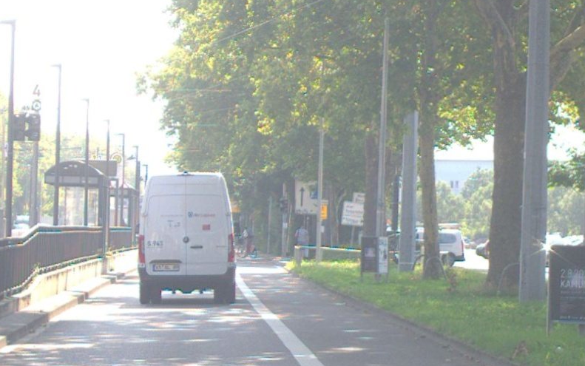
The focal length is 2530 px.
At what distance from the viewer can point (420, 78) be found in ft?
210

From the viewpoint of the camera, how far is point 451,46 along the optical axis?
68.2 metres

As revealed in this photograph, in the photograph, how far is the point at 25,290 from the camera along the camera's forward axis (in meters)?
39.5

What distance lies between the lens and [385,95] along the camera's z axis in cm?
7129

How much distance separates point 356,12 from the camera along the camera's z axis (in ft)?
209
